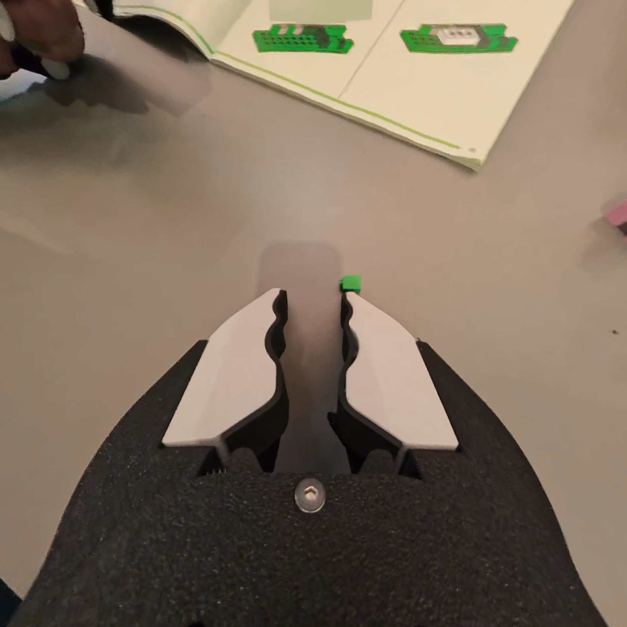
**Check whether the distance from the camera to pixel <506, 246> is below 10 inches.**
Yes.

**dist the small green brick at pixel <351, 282> to pixel <492, 138>?**
4.6 inches.

**What distance is there between pixel <406, 181> and pixel <506, 246>?**
2.6 inches.

**I'd like the distance from the camera to pixel <121, 332>.**
6.2 inches.

**How much is the distance from pixel <585, 437> to pixel <121, 332>?**
9.8 inches.

**Is pixel <609, 79> set back farther from the camera than pixel <619, 333>?**
Yes.

